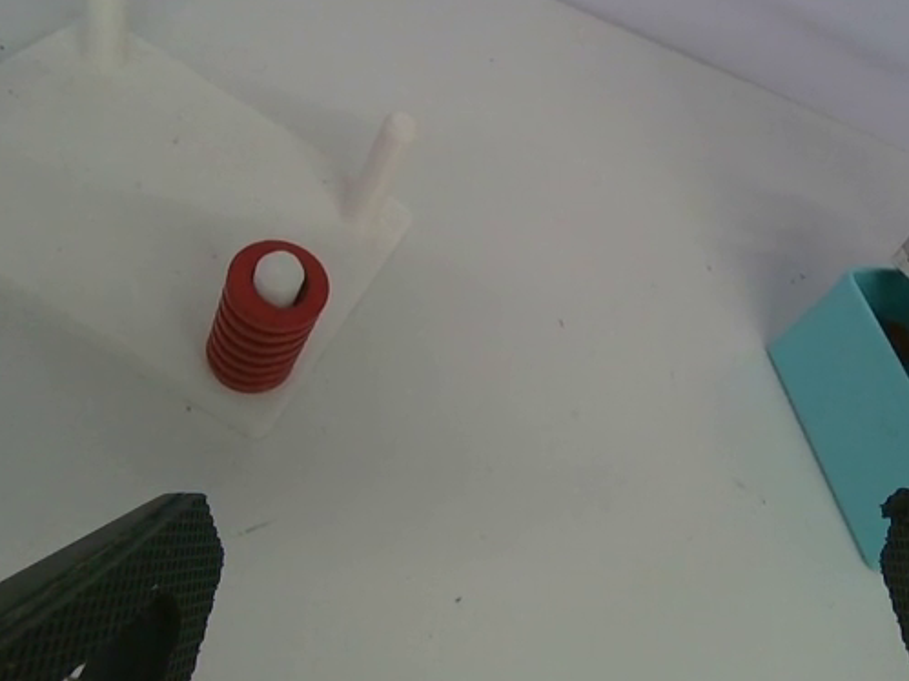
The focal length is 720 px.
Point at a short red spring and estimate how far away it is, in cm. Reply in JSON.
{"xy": [266, 319], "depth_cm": 20.6}
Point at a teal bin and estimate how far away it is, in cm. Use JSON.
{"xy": [869, 405], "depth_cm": 34.0}
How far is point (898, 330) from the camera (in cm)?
40.1
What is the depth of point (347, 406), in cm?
27.0
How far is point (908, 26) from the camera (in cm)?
52.7
